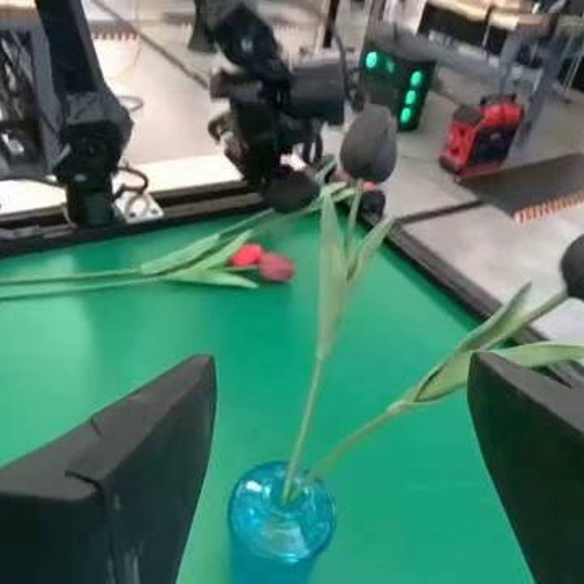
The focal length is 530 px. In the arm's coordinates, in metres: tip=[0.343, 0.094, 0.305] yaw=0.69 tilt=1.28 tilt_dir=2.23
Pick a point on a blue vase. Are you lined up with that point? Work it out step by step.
Blue vase: at (284, 511)
Spot straight below the gripper: below the picture
Offset right in the picture ≈ 0.001 m
Offset up in the picture ≈ 0.097 m
Picture right, in the arm's axes = (cos(yaw), sin(yaw)) = (cos(0.69), sin(0.69)) = (0.771, 0.637)
Picture up, in the arm's axes = (-sin(yaw), cos(yaw)) = (-0.637, 0.771)
Move = offset right · picture right + offset up · picture up = 0.001 · (0.771, 0.637) + 0.097 · (-0.637, 0.771) = (-0.061, 0.075) m
New position = tip + move = (0.343, 0.094) + (-0.061, 0.075) = (0.282, 0.169) m
Distance to move = √((-0.061)² + 0.075²) = 0.097 m
Lined up (within 0.02 m)? 0.097 ≥ 0.02, so no
